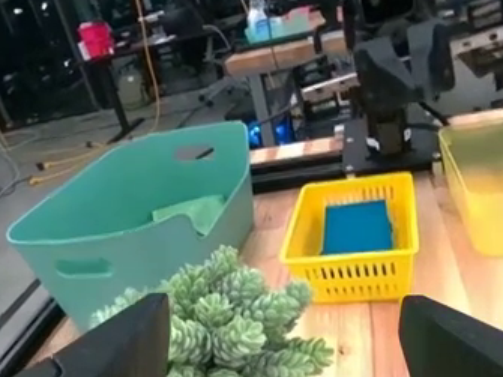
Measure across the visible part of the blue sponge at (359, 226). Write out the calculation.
Real span ≈ 6.4 cm
Edge pixels: (324, 230), (390, 224)
Apparent span = √((390 - 324)² + (230 - 224)²) = 66 px
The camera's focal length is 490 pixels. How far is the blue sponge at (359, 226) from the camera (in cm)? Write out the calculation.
Distance = focal length × real span / apparent span = 490 × 6.4 / 66 = 47.5 cm
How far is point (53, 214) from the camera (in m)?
0.513
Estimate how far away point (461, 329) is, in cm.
8.4
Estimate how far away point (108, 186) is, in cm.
60.9
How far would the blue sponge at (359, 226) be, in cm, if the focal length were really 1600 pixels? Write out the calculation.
Distance = focal length × real span / apparent span = 1600 × 6.4 / 66 = 155.2 cm
